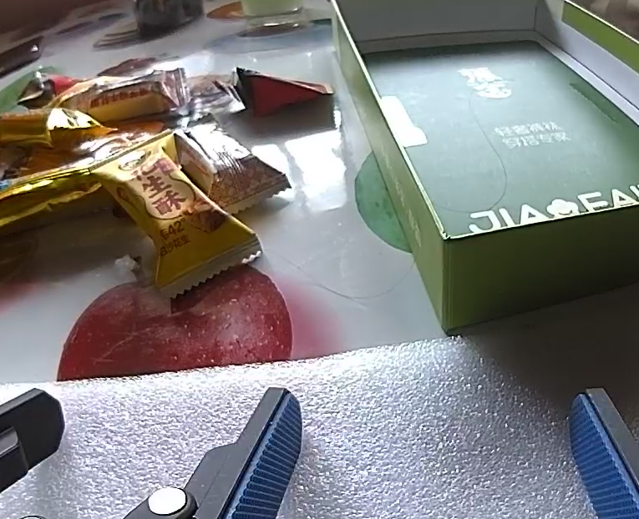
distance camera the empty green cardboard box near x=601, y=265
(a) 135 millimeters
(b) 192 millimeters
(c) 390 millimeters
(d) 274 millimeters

a

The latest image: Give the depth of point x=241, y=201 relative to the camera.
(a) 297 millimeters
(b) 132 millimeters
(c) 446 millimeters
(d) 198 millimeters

d

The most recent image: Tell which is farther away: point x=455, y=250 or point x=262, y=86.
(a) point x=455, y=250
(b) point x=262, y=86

b

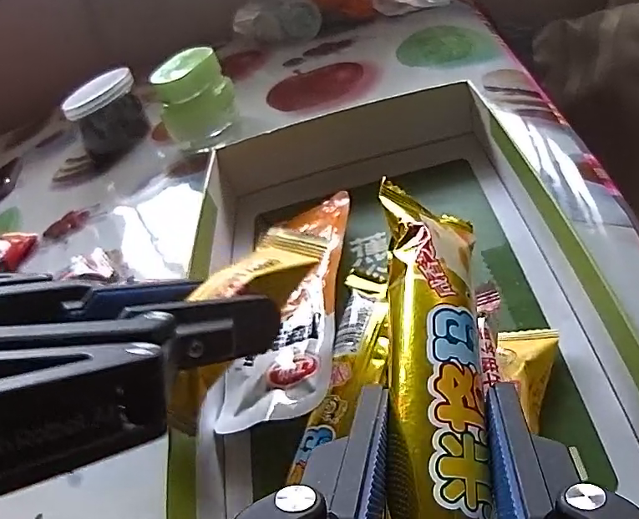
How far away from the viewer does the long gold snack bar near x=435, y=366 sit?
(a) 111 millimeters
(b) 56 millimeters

a

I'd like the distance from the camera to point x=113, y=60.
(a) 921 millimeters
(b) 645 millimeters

b

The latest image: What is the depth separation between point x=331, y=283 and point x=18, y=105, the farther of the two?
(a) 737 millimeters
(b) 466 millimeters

b

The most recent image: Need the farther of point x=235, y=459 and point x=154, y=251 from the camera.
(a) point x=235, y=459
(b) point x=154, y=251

b

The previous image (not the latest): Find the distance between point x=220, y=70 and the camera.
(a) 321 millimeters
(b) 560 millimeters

a

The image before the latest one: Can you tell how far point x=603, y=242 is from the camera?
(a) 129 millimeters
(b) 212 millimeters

a

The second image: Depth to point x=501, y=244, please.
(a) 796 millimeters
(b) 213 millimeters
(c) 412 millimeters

b

